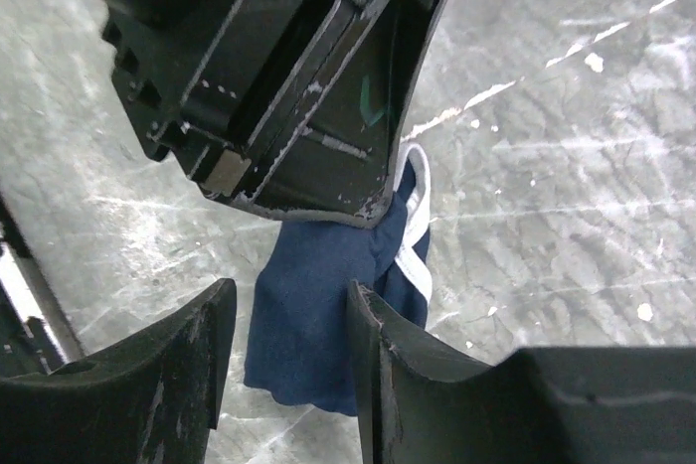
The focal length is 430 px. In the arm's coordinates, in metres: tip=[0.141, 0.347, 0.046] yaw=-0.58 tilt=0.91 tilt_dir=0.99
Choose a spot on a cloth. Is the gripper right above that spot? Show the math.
Cloth: at (328, 253)
Spot straight below the gripper: (293, 287)
Offset right in the picture ≈ 0.013 m
Offset up in the picture ≈ 0.013 m
Picture right, in the arm's axes = (cos(yaw), sin(yaw)) = (cos(-0.58), sin(-0.58)) = (0.836, -0.548)
Picture up, in the arm's axes = (-sin(yaw), cos(yaw)) = (0.548, 0.836)
Move = offset right × picture right + offset up × picture up = 0.013 × (0.836, -0.548) + 0.013 × (0.548, 0.836) = (0.018, 0.004) m
New position = tip + move = (0.141, 0.347) + (0.018, 0.004) = (0.159, 0.351) m
Distance to move = √(0.018² + 0.004²) = 0.018 m
Lined up (within 0.02 m)? 0.018 < 0.02, so yes
